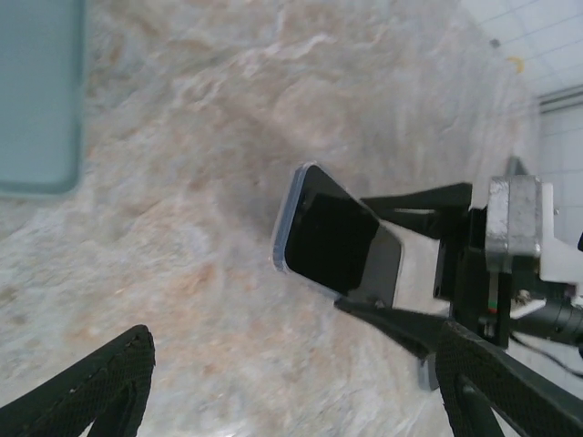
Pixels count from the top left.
**Question:** In the gripper frame, what is the left/right and up/down move toward the teal slab at pixel [36, 91]? In metres, please. Reply in plain English.
**Answer:** To line the gripper up with the teal slab at pixel [36, 91], it should move 0.132 meters left and 0.048 meters up.

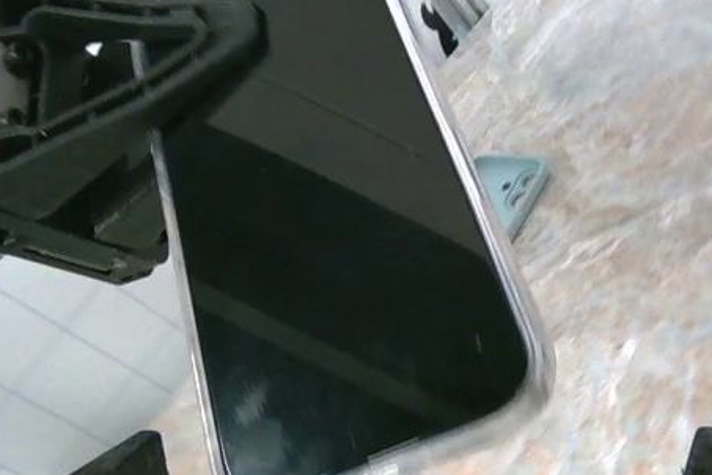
**Question:** In the gripper frame, what is the left/right and up/down move toward the phone at pixel [329, 206]? In metres, please. Reply in plain English.
**Answer:** To line the gripper up with the phone at pixel [329, 206], it should move 0.021 meters left and 0.020 meters up.

